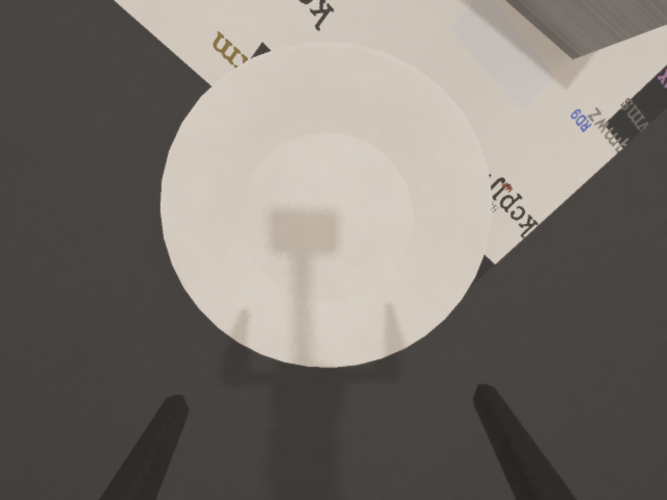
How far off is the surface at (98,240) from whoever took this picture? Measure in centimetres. That's 23.2 cm.
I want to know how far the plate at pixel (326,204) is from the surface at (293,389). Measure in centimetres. The distance is about 17.1 cm.
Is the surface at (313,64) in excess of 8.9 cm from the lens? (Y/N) Y
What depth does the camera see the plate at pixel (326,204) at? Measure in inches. 8.6 in, roughly.
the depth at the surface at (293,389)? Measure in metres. 0.277 m from the camera.
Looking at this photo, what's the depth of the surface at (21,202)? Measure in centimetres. Looks like 22.3 cm.
